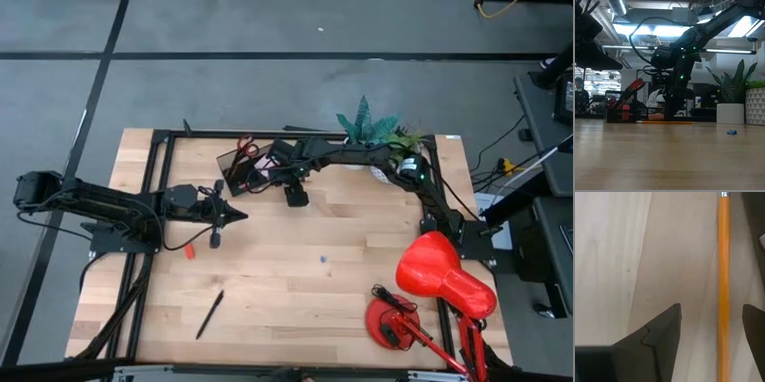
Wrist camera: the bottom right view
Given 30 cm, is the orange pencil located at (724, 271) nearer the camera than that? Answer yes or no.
yes

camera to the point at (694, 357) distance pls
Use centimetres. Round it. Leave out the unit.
12

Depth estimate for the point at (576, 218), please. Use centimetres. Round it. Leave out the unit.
12

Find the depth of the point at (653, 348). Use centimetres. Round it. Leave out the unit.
6

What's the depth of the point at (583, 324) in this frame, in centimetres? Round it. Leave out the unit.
12

